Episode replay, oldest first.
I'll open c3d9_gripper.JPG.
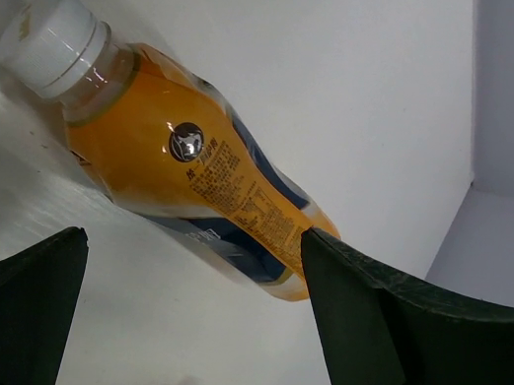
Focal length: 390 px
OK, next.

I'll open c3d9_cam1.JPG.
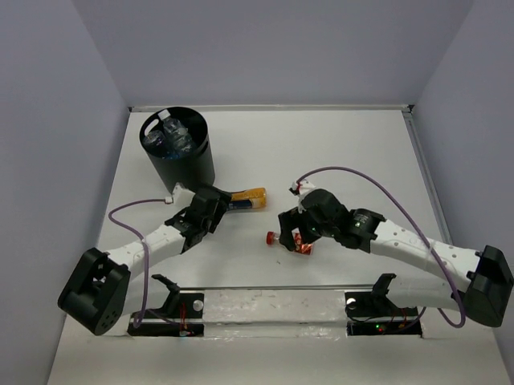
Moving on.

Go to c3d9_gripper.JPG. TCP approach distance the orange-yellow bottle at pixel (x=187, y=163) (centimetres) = 0.7
